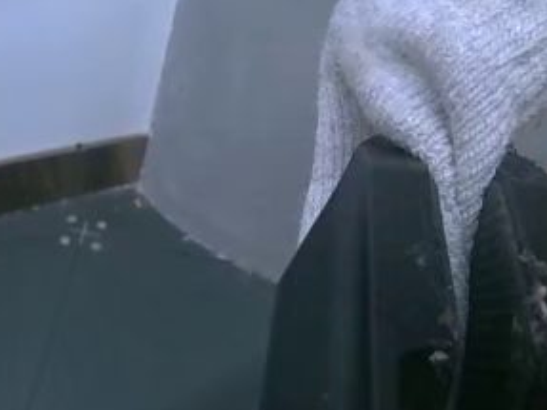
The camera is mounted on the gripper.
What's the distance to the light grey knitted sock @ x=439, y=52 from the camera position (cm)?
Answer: around 7.9 cm
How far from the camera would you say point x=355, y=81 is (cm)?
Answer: around 8.9 cm
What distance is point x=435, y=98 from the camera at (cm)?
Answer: around 8.0 cm
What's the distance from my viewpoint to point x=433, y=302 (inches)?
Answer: around 2.5 in
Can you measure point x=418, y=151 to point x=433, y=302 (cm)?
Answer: around 1.9 cm
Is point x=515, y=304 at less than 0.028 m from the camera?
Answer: no
